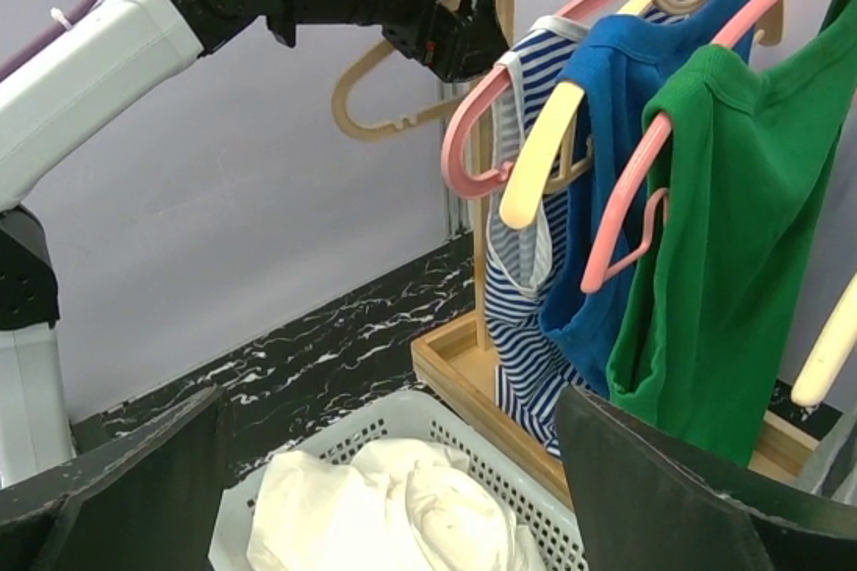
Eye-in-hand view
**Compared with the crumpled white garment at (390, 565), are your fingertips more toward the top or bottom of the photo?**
Top

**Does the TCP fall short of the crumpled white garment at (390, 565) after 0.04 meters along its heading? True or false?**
True

